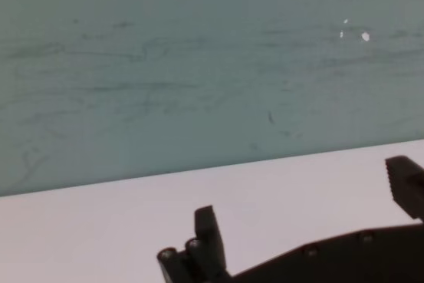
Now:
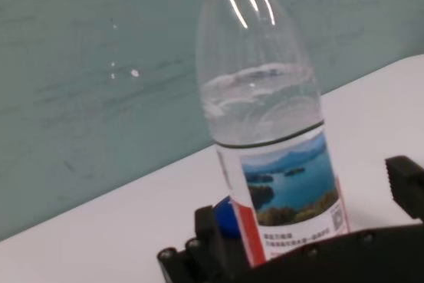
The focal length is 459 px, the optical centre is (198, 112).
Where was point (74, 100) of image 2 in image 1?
[295, 51]
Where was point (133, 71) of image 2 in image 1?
[363, 34]
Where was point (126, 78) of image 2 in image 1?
[355, 40]
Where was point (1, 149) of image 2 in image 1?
[215, 84]
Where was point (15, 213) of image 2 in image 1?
[210, 149]
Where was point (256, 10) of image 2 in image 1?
out of view
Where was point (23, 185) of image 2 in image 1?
[224, 125]
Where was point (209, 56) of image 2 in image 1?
out of view
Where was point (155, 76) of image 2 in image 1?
[387, 45]
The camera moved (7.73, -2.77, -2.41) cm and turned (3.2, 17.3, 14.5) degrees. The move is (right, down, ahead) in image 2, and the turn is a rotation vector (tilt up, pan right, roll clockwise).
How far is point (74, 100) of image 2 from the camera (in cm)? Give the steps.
Same point in image 1: (295, 51)
Lens distortion: small
Without the rotation = (295, 51) rotated by (-3.2, -17.3, -14.5) degrees = (141, 73)
Disparity in x = 141 - 74 = 67 px
Pixels from centre = 141 - 198 = -57 px
Depth = (focal length * move right - pixels from centre * move ahead) / disparity = (459 * 7.73 - (-57) * (-2.41)) / 67 = (3548.07 - 137.37) / 67 = 3410.7 / 67 = 50.9 cm
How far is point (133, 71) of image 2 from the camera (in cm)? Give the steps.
Same point in image 1: (363, 34)
Lens distortion: small
Without the rotation = (363, 34) rotated by (-3.2, -17.3, -14.5) degrees = (199, 44)
Disparity in x = 199 - 133 = 66 px
Pixels from centre = 199 - 198 = 1 px
Depth = (focal length * move right - pixels from centre * move ahead) / disparity = (459 * 7.73 - 1 * (-2.41)) / 66 = (3548.07 - (-2.41)) / 66 = 3550.48 / 66 = 53.8 cm
